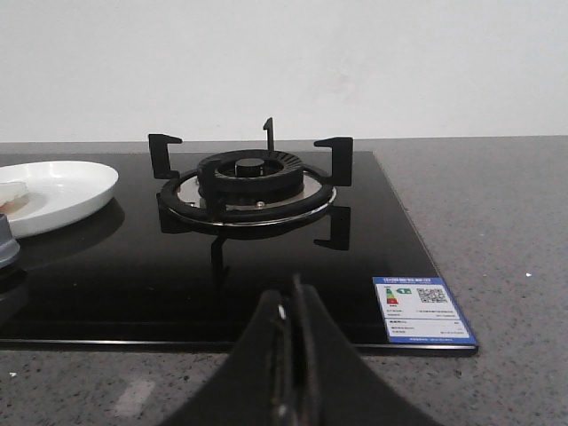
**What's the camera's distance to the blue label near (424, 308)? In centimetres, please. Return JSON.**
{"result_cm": 26.6}

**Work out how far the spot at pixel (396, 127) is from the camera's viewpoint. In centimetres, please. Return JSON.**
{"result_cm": 71.5}

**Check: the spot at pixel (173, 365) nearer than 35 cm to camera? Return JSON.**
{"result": true}

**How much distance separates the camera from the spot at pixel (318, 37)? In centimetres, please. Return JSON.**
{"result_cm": 66.4}

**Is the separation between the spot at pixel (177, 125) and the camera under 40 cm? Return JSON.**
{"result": false}

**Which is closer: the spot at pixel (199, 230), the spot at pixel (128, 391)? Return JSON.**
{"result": "spot at pixel (128, 391)"}

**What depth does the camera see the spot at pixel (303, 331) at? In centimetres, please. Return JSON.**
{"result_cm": 8.7}

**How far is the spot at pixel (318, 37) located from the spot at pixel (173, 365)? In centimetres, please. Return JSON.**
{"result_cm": 55.6}

